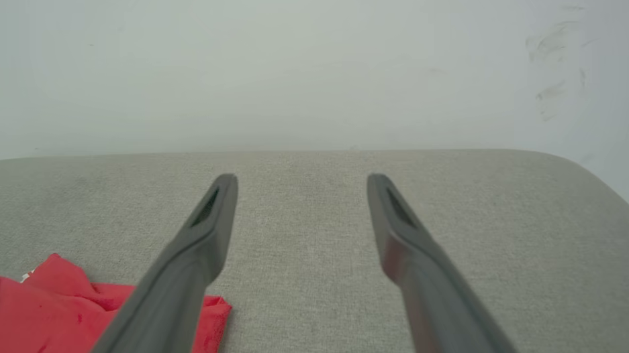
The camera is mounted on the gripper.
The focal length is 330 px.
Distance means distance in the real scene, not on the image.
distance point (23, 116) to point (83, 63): 0.245 m.
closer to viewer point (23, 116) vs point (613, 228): Point (613, 228).
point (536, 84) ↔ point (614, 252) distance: 0.387 m.
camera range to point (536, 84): 0.602 m.
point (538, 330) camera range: 0.258 m.
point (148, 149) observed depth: 0.735 m.
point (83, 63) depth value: 0.634 m.
